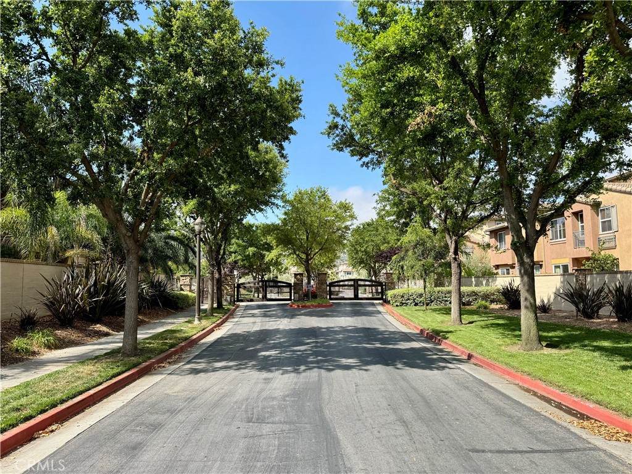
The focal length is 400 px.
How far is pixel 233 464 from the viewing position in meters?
4.09

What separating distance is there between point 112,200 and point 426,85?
851 cm

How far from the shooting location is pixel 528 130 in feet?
36.3

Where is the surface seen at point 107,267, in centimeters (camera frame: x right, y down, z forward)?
(-781, 114, 1498)

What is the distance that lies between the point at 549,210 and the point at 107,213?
40.9ft

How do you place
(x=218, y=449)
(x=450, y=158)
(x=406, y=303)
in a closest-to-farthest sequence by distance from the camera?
(x=218, y=449)
(x=450, y=158)
(x=406, y=303)

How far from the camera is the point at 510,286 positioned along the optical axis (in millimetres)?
21094

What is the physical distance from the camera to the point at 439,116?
10.7 metres

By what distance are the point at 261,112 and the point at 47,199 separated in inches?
215

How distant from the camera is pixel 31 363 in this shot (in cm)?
871

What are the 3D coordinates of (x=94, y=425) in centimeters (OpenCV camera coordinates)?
(-296, 253, 537)

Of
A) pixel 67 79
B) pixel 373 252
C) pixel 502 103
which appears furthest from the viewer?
pixel 373 252

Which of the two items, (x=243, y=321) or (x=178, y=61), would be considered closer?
(x=178, y=61)

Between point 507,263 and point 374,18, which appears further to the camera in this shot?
point 507,263

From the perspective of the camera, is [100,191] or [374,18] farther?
[374,18]

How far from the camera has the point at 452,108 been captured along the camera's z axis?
10391 millimetres

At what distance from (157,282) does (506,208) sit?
18214mm

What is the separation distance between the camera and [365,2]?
11.6 m

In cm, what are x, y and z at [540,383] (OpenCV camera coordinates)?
(393, 256, 700)

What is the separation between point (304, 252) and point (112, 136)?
2064 centimetres

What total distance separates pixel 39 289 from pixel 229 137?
8457mm

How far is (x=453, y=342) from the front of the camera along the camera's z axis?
11586 millimetres

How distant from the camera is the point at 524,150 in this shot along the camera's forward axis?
9.91 meters
